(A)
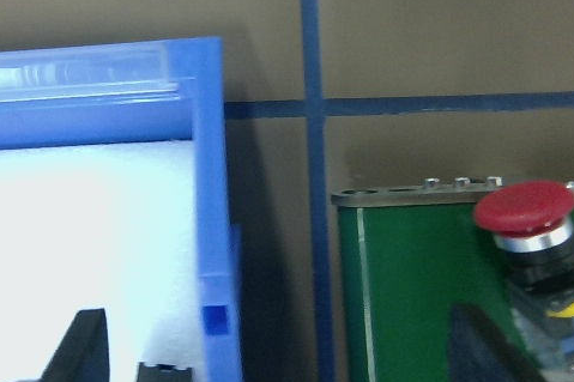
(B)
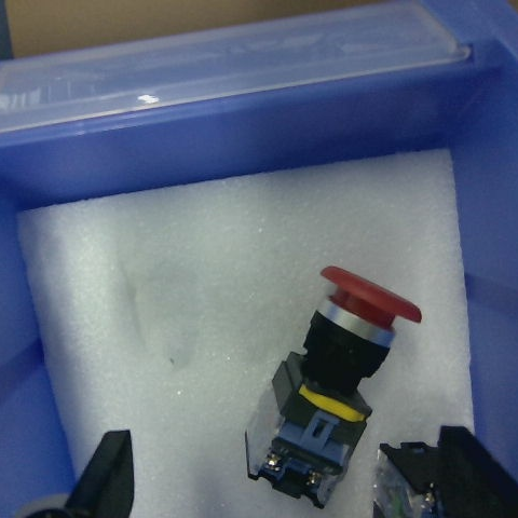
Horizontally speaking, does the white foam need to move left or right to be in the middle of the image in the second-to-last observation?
right

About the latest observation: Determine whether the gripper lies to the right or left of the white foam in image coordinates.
right

